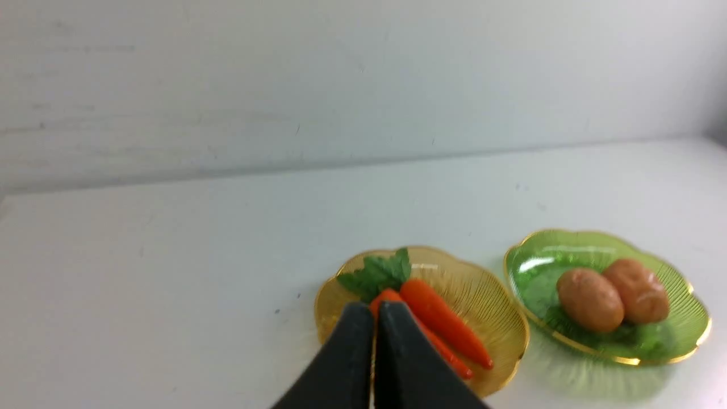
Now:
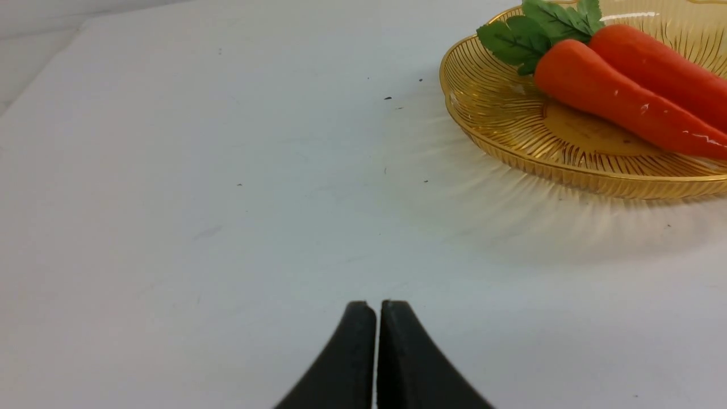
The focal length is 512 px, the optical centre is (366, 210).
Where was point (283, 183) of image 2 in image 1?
[210, 390]
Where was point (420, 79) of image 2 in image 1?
[299, 295]
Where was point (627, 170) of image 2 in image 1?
hidden
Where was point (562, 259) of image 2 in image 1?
out of view
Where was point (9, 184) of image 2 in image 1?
out of view
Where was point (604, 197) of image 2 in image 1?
hidden
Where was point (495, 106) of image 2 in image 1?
hidden
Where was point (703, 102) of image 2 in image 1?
[456, 339]
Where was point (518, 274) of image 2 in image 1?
out of view
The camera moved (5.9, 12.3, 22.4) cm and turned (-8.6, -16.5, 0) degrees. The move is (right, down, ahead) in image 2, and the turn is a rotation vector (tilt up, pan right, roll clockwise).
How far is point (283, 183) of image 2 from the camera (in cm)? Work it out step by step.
Match in image 1: (210, 390)
Lens distortion: small
Without the rotation = (210, 390) rotated by (8.6, 16.5, 0) degrees = (365, 301)
Shift in y = 301 - 183 = 118 px
Pixels from centre = 301 - 210 = 91 px
Depth = (focal length · move down - pixels from centre · move ahead) / shift = (512 · 12.3 - 91 · 22.4) / 118 = (6297.6 - 2038.4) / 118 = 4259.2 / 118 = 36.1 cm
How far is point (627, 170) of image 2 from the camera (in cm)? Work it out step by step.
Match in image 1: hidden, so can't triangulate
Depth by eye ≈ 32.4 cm
